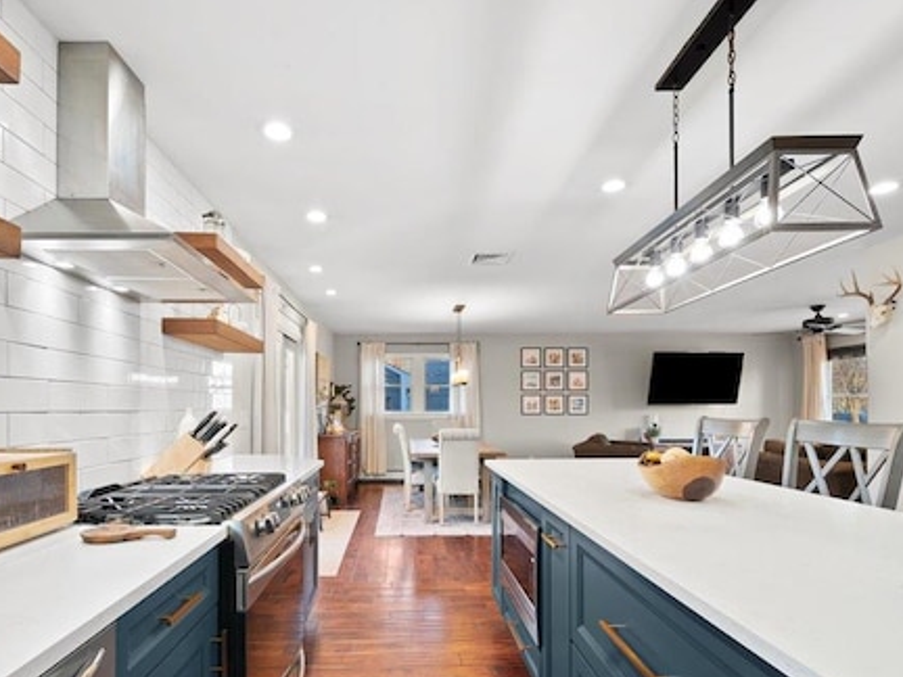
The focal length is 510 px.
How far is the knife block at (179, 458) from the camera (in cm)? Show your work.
Edges: (142, 474), (206, 468)
Actual size ≈ 25.5 cm
Size in pixels = √((206 − 142)² + (474 − 468)²) = 64 px
Distance = focal length × actual size ÷ size in pixels = 510 × 25.5 ÷ 64 = 203.2 cm
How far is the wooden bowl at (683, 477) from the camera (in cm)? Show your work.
Edges: (639, 468), (724, 477)
Actual size ≈ 25.8 cm
Size in pixels = √((724 − 639)² + (477 − 468)²) = 85 px
Distance = focal length × actual size ÷ size in pixels = 510 × 25.8 ÷ 85 = 154.8 cm
